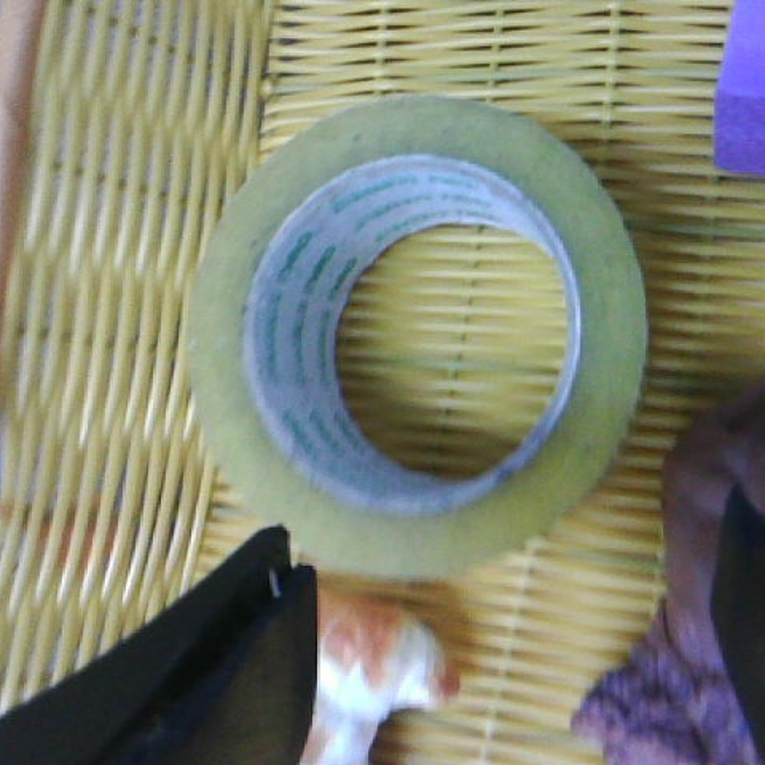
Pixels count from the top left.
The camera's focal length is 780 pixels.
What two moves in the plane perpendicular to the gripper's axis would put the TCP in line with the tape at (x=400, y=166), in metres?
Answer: 0.03 meters left, then 0.05 meters up
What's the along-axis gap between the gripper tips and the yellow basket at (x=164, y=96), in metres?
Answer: About 0.14 meters
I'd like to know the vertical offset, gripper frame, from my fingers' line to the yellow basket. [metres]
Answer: 0.06 meters up
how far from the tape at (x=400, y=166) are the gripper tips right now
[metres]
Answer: About 0.11 meters
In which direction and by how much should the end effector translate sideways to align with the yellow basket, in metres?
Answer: 0.10 meters left
